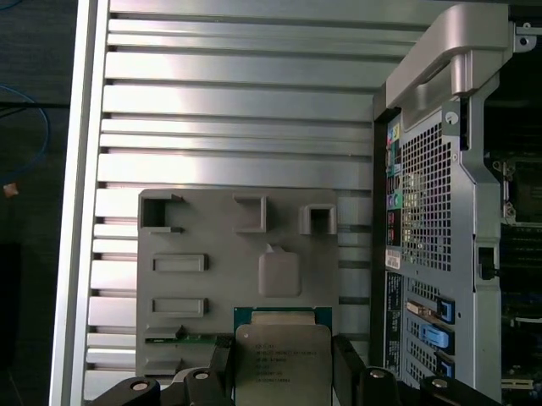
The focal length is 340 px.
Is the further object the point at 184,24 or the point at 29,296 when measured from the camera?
the point at 29,296

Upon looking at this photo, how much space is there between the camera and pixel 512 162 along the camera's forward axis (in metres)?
0.359

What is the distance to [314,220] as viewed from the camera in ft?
1.171

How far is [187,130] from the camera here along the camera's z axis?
14.89 inches

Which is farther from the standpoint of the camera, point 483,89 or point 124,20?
point 124,20

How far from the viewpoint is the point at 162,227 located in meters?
0.326

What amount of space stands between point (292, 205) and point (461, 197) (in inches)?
7.15

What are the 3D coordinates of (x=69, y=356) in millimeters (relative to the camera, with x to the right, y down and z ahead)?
(-221, 164, 363)

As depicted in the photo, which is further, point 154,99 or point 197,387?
point 154,99

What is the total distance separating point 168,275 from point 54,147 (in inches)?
44.81

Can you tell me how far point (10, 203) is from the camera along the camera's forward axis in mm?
1202

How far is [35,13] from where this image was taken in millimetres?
1254

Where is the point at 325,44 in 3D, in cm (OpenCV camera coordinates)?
(6.3, -18.9, 38.6)

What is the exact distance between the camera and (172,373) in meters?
0.334

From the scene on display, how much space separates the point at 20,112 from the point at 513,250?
1.527m

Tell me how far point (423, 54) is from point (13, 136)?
4.759 feet

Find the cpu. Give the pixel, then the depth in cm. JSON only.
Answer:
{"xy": [281, 365], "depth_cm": 14.2}

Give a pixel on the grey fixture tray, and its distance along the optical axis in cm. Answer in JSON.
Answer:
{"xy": [220, 245], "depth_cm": 36.4}

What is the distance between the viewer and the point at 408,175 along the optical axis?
30.6 centimetres
